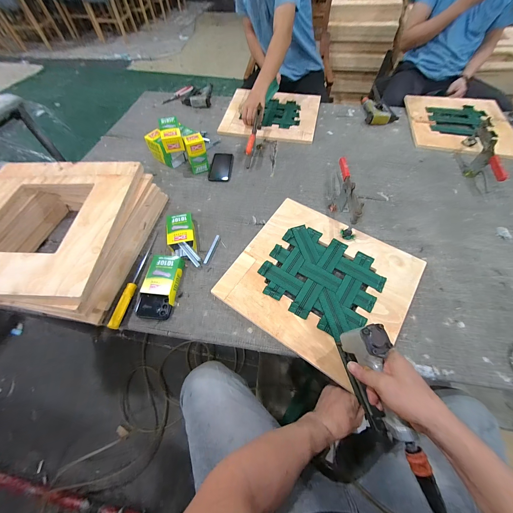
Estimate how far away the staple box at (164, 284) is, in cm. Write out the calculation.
Edge pixels: (172, 256), (157, 295)
True span across the line of sight ≈ 11.0 cm
Span in the image = sqrt((172 - 157)^2 + (295 - 256)^2) = 42 px
Focal length ≈ 220 px
Distance = focal length * true span / span in the image = 220 * 11.0 / 42 = 57.6 cm
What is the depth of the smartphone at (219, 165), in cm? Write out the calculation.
Edge pixels: (220, 153), (220, 181)
True span across the line of sight ≈ 11.2 cm
Span in the image = 181 - 153 = 28 px
Distance = focal length * true span / span in the image = 220 * 11.2 / 28 = 88.0 cm
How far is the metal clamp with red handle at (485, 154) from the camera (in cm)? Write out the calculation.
Edge pixels: (487, 116), (503, 181)
True span across the line of sight ≈ 24.1 cm
Span in the image = sqrt((503 - 487)^2 + (181 - 116)^2) = 67 px
Distance = focal length * true span / span in the image = 220 * 24.1 / 67 = 79.1 cm
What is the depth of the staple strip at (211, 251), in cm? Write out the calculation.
Edge pixels: (219, 235), (204, 265)
True span across the line of sight ≈ 9.6 cm
Span in the image = sqrt((219 - 204)^2 + (265 - 235)^2) = 34 px
Distance = focal length * true span / span in the image = 220 * 9.6 / 34 = 62.1 cm
